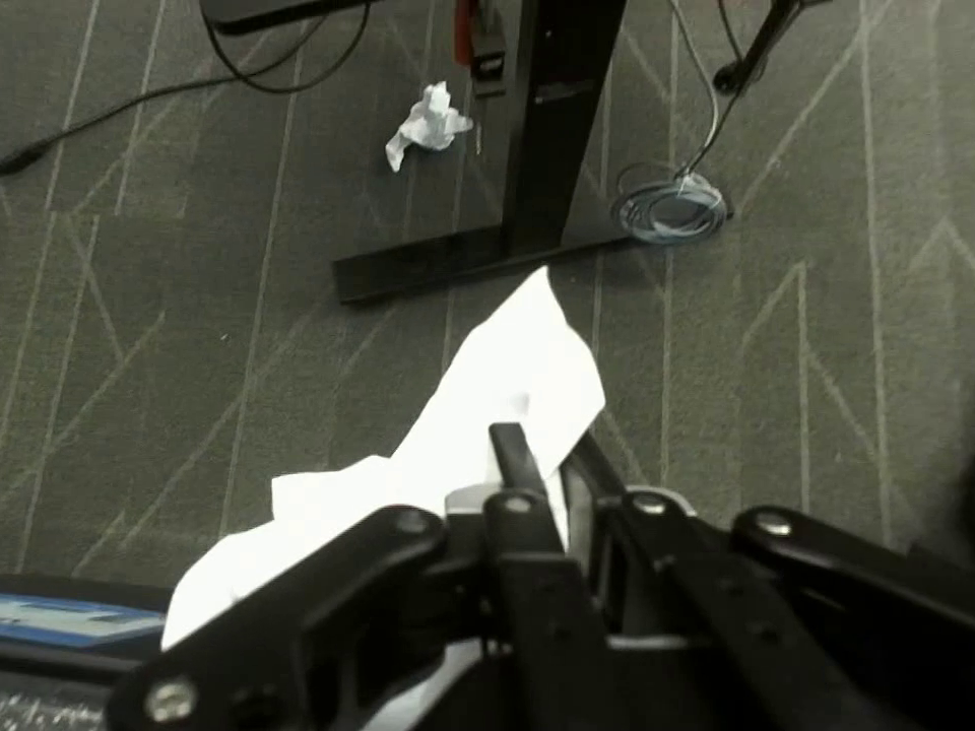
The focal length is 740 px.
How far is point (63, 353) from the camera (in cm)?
121.9
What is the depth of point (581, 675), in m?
0.080
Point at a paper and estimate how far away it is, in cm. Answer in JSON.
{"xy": [453, 416], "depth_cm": 16.8}
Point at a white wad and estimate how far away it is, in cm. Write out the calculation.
Position in the image: (428, 122)
Edge pixels: (385, 153), (452, 107)
Span in the image = √((452 - 385)² + (153 - 107)²) = 81 px
Physical span ≈ 13.5 cm
Depth = focal length · physical span / span in the image = 740 · 13.5 / 81 = 123.3 cm
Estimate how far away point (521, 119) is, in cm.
80.1
